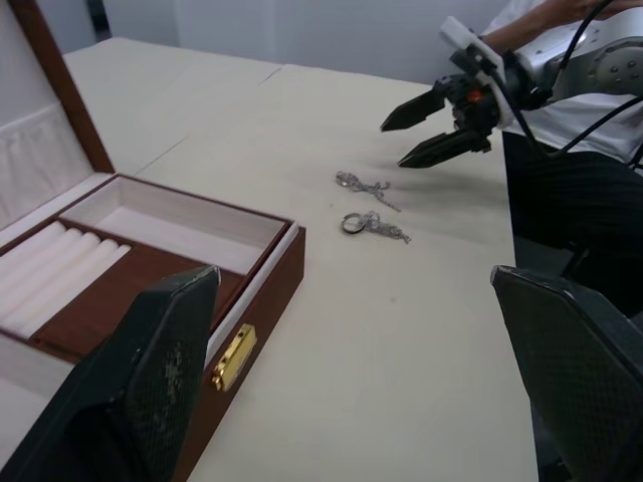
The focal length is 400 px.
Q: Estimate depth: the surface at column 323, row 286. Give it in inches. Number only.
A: 12.3
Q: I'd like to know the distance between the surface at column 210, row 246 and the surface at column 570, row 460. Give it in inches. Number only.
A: 10.8
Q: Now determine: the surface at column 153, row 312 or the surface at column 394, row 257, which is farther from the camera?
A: surface at column 394, row 257
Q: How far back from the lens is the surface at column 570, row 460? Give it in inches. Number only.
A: 2.8
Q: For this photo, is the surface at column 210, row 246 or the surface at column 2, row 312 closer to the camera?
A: surface at column 2, row 312
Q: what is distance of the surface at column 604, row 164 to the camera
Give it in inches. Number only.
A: 31.3
